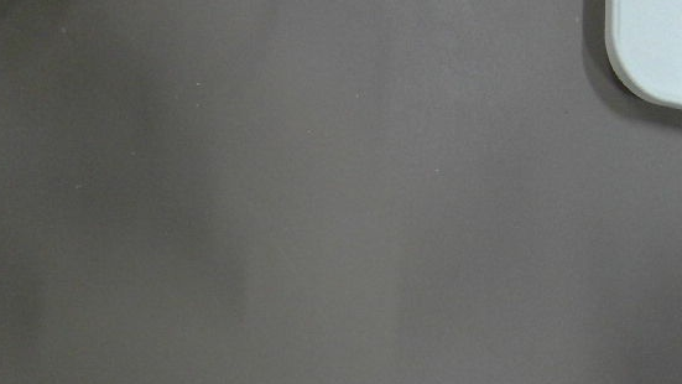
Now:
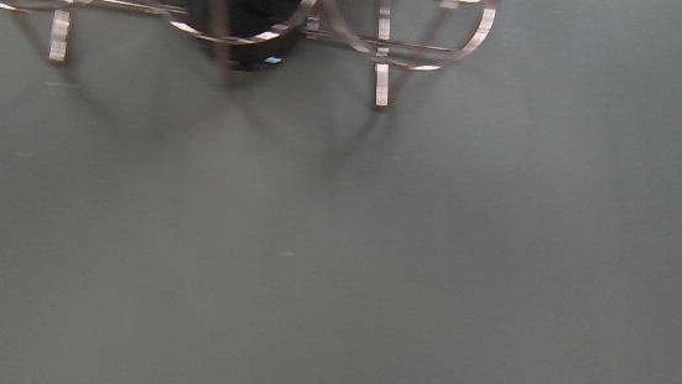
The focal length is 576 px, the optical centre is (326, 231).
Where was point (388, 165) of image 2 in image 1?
[54, 38]
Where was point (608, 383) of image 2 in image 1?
[329, 345]
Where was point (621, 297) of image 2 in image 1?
[363, 240]
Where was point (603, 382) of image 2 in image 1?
[323, 343]
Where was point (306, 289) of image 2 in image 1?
out of view
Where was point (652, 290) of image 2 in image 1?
[406, 233]
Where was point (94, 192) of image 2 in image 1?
out of view
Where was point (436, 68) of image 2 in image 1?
out of view
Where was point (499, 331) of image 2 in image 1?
[187, 270]
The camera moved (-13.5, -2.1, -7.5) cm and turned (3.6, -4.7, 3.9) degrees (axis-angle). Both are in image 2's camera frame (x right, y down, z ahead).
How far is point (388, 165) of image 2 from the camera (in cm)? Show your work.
Match in image 1: (54, 38)
Lens distortion: small
Without the rotation = (54, 38) rotated by (-3.6, 4.7, -3.9) degrees = (103, 100)
Shift in x = 103 - 388 = -285 px
Pixels from centre = 103 - 326 = -223 px
Depth = (focal length * move right - pixels from centre * move ahead) / shift = (576 * (-13.5) - (-223) * (-7.5)) / (-285) = (-7776 - 1672.5) / (-285) = -9448.5 / (-285) = 33.2 cm
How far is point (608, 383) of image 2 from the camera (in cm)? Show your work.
Match in image 1: (329, 345)
Lens distortion: small
Without the rotation = (329, 345) rotated by (-3.6, 4.7, -3.9) degrees = (386, 382)
Shift in x = 386 - 608 = -222 px
Pixels from centre = 386 - 326 = 60 px
Depth = (focal length * move right - pixels from centre * move ahead) / shift = (576 * (-13.5) - 60 * (-7.5)) / (-222) = (-7776 - (-450)) / (-222) = -7326 / (-222) = 33.0 cm
